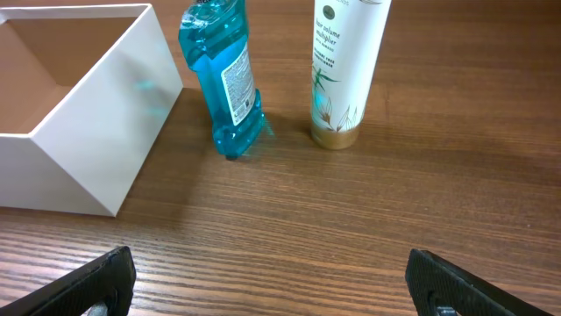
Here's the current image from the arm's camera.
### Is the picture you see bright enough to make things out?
Yes, it's well lit.

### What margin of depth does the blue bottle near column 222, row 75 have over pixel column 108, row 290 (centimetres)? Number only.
13.5

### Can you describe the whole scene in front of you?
I see a brown wooden surface with a see-through blue bottle and a white cylindrical container with a plant design near the top of the view. A white open box stands on the left. Two black gripper fingertips show at the lower corners.

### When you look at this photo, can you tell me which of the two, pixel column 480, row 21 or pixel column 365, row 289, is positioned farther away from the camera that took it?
pixel column 480, row 21

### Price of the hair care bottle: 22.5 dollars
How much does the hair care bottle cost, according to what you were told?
22.5 dollars

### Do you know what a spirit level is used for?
A spirit level is used to check whether a surface is perfectly horizontal or vertical.

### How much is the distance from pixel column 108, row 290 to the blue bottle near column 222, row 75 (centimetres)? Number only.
16.7

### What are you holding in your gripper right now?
I'm not holding anything; my gripper is open and empty.

